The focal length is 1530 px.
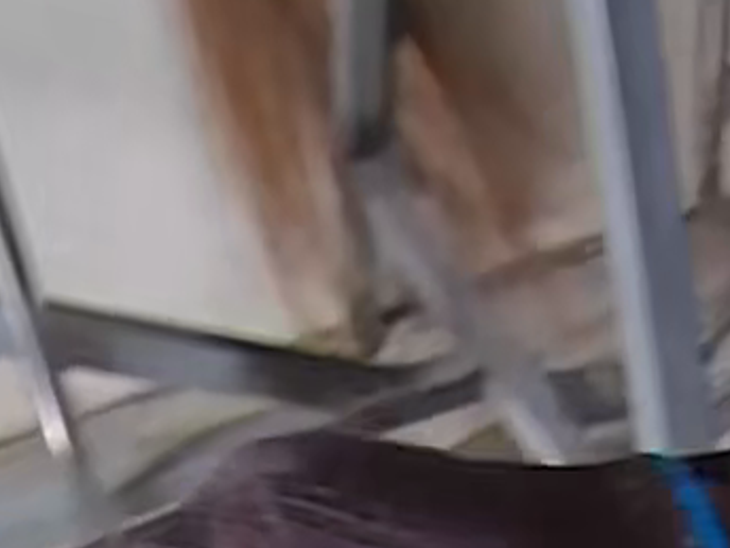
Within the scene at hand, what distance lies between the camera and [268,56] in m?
1.064

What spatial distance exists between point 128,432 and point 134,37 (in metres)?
0.366

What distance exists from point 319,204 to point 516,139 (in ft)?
0.550

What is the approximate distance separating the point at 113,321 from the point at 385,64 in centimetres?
26.5

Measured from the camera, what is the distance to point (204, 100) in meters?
1.098

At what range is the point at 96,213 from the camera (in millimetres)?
1133

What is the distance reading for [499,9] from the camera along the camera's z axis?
1215mm

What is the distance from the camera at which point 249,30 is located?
1.051 m

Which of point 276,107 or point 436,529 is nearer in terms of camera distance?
point 436,529

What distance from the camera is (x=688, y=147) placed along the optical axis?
4.542 ft

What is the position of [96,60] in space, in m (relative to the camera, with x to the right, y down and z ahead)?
(-0.185, -0.146, 1.057)

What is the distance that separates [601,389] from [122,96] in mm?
405

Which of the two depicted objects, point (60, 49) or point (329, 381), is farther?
point (60, 49)

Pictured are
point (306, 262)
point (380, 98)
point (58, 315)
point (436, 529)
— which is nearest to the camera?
point (436, 529)

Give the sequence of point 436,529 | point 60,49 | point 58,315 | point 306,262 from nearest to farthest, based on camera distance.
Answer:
point 436,529
point 58,315
point 60,49
point 306,262

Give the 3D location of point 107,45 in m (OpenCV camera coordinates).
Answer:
(-0.176, -0.155, 1.051)

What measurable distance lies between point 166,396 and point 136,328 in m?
0.038

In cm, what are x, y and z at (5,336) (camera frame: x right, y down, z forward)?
(-17.2, 3.0, 72.9)

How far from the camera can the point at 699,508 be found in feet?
0.937

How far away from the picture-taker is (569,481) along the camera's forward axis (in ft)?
0.989

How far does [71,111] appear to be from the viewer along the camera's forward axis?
3.547 ft

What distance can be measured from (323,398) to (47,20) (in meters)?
0.369

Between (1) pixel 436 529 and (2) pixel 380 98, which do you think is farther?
(2) pixel 380 98
